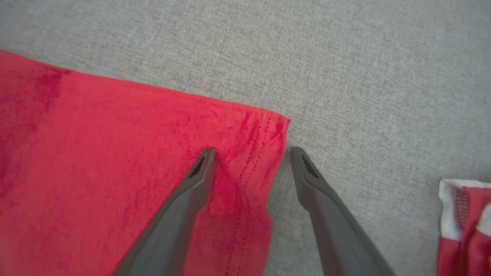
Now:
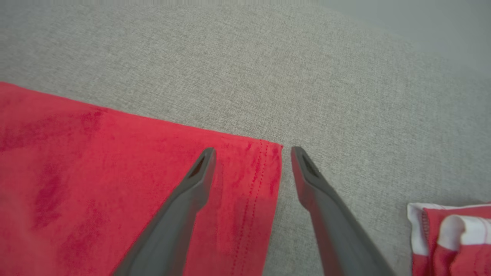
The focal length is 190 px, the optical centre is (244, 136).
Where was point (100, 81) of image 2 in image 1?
[49, 34]
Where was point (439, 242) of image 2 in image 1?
[478, 228]
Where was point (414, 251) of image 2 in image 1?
[443, 235]
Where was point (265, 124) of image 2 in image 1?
[266, 83]
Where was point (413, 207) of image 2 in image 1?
[448, 184]
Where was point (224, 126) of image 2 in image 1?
[211, 87]
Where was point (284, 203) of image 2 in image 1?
[289, 183]
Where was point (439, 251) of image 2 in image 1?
[477, 237]
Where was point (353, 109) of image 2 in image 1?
[380, 60]
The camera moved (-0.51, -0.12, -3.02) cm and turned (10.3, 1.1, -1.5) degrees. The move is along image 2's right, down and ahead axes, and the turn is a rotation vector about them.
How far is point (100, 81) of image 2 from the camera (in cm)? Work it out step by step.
In image 1: (49, 34)
Lens distortion: too large to triangulate
Estimated depth ≈ 14.0 cm
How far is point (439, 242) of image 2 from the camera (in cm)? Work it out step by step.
In image 1: (478, 228)
Lens distortion: too large to triangulate
Estimated depth ≈ 10.9 cm
